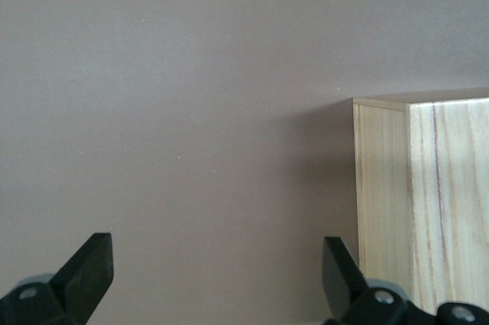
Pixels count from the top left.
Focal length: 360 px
Prompt: How far is it from the fingertips to the wooden box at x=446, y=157?
Response: 0.356 m.

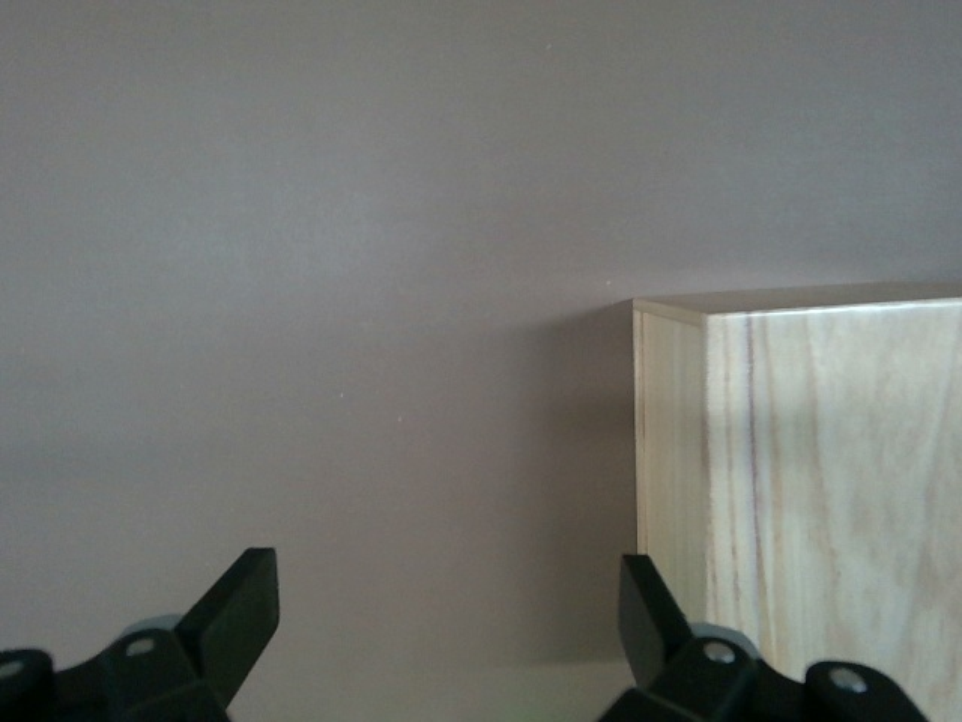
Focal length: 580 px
Prompt: How far is it from the fingertips to the wooden box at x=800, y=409?
Response: 0.328 m.

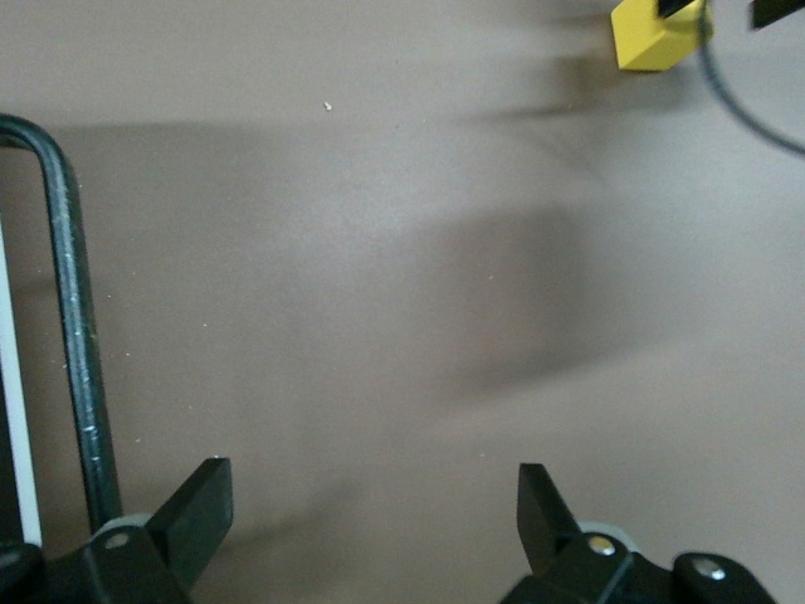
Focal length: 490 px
Prompt: How far is it from the fingertips to the yellow block?
Response: 0.381 m.

